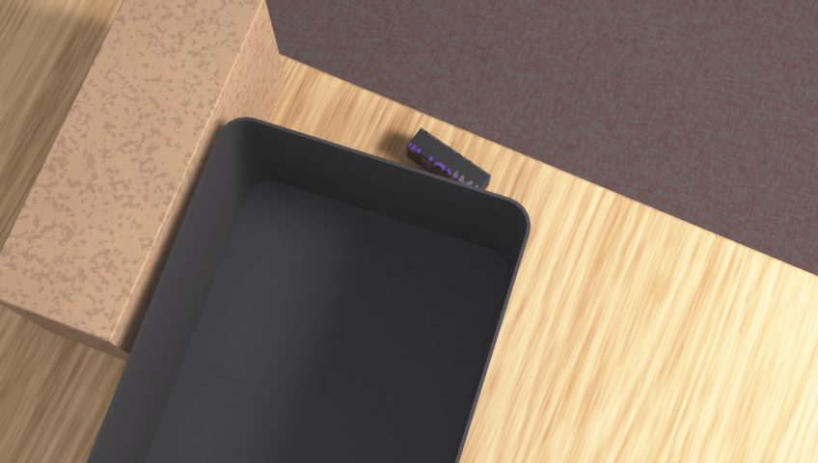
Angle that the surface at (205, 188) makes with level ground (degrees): 90
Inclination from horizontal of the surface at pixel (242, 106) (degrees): 90
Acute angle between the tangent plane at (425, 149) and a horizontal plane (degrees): 0
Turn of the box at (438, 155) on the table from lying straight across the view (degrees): 36
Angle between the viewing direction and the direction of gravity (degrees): 15
